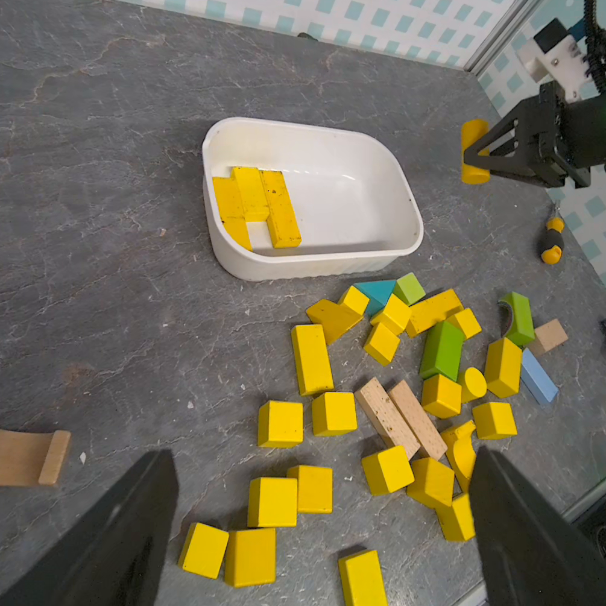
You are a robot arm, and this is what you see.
1. If the photo were read like a map with north at the top, which of the yellow bar block near (280, 220) or the green block near (444, 338) would be further south?
the green block
2. After a horizontal mirror of the image, is the green block near (444, 338) found to the left or right of the yellow bar block near (280, 220)?
left
3. Viewing this photo on a small screen that starts at the top and scrolls down, which of the yellow bar block near (280, 220) or the green block near (444, 338) comes into view last?
the green block
4. From the camera's view, the green block near (444, 338) is not on which side of the yellow bar block near (280, 220): right or left?
left
